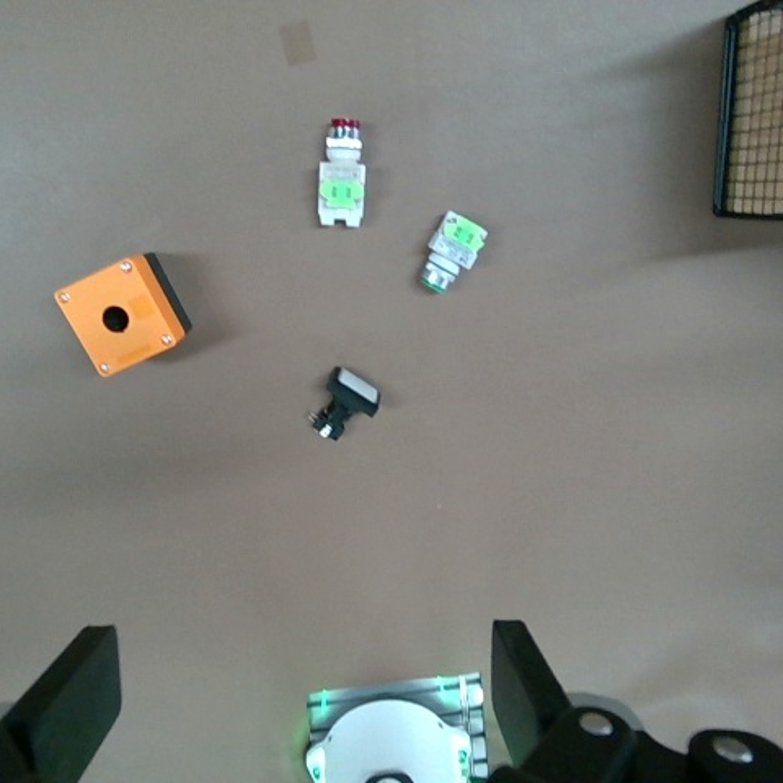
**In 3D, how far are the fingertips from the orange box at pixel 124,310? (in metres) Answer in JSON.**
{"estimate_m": 0.400}

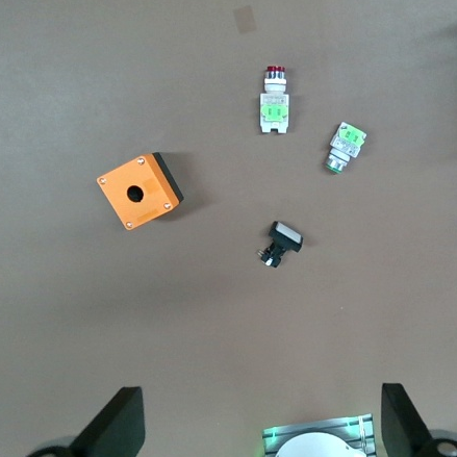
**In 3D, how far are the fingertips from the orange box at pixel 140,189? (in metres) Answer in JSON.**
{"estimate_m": 0.428}

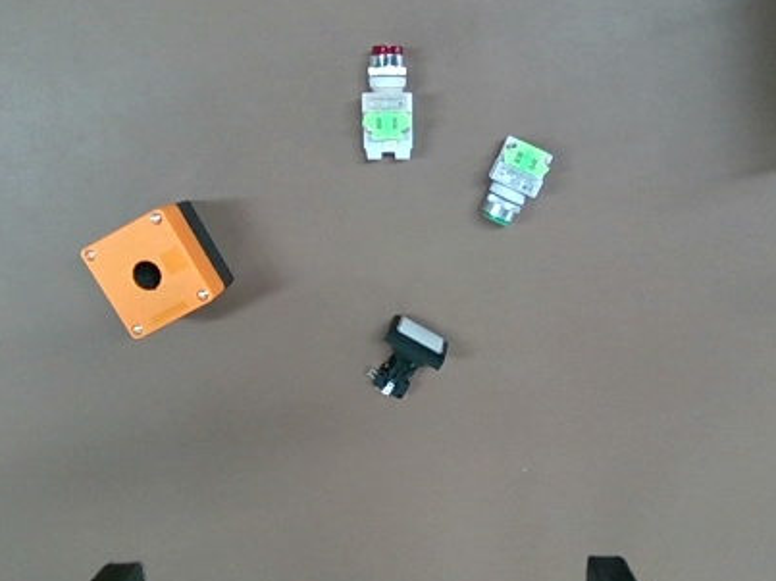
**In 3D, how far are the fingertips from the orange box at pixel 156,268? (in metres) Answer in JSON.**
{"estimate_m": 0.434}

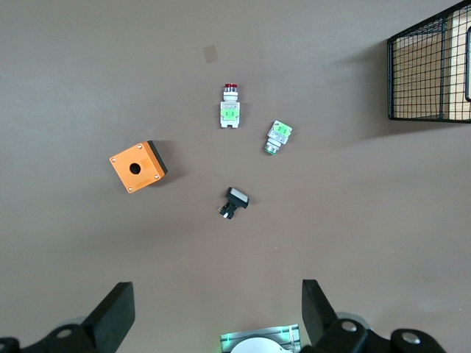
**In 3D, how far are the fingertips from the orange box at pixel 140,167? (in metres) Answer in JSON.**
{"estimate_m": 0.427}

